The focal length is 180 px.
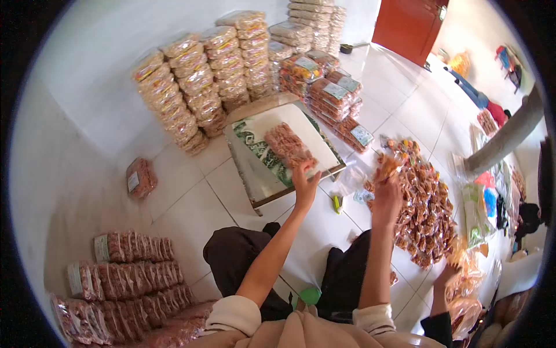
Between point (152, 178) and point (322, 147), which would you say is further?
point (152, 178)

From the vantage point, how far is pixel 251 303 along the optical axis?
0.797ft

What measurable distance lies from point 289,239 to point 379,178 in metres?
0.236

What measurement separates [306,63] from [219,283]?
97.7cm

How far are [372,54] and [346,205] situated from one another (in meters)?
1.868

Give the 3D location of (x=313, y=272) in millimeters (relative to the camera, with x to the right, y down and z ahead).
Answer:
(139, 391, 674)

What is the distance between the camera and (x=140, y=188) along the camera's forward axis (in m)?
0.775

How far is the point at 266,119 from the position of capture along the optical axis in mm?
742

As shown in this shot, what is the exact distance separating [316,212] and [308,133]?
1.126ft

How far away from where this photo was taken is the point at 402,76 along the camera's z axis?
122.5 cm

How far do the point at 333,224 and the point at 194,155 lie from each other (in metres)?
0.792

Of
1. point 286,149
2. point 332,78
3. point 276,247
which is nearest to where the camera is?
point 276,247

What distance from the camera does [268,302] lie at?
0.436 meters

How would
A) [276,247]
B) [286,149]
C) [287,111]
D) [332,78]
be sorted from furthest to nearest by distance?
1. [332,78]
2. [287,111]
3. [286,149]
4. [276,247]

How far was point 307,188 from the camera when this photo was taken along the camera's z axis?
43.5 centimetres

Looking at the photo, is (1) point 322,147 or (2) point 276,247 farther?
(1) point 322,147

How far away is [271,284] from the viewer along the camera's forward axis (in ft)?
1.051

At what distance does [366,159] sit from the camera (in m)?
0.852

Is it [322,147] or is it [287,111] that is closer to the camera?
[322,147]

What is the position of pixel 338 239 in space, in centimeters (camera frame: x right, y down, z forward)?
(25.4, 25.7, 72.1)

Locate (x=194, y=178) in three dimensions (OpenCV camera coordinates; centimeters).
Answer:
(-45.6, -1.0, 86.3)

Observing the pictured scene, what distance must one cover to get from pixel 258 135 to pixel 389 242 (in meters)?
0.619

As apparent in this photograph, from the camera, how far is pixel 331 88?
75.2 centimetres
